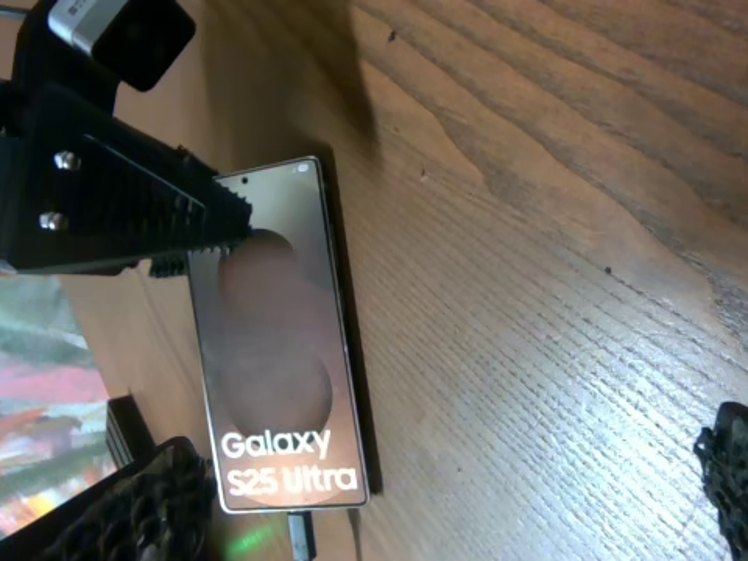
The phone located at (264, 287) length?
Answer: 163 millimetres
